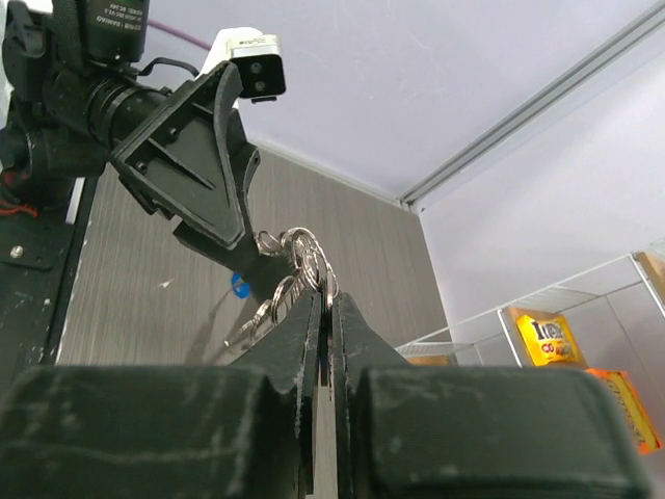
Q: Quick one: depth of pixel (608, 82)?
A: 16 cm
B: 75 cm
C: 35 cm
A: B
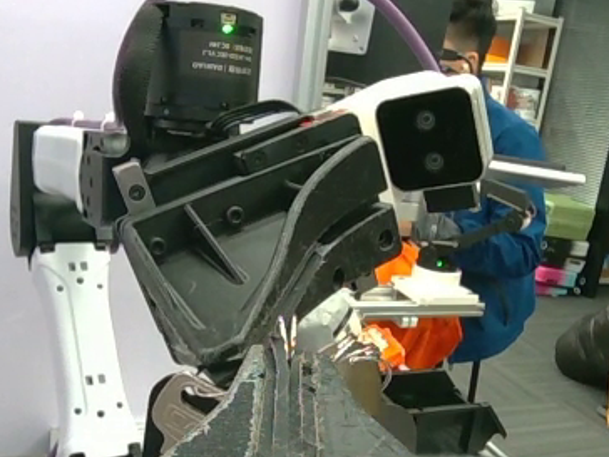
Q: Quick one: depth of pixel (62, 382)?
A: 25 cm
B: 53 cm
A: B
